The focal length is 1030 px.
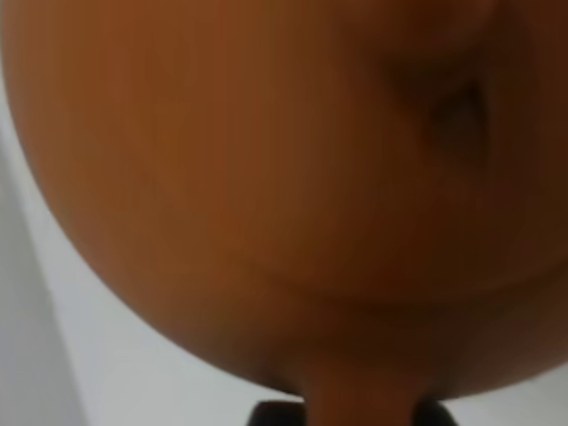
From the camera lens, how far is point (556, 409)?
0.246 m

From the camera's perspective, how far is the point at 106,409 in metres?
0.446

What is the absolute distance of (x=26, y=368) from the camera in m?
0.436

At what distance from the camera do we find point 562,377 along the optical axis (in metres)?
0.242

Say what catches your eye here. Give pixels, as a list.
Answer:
- teapot [389,84]
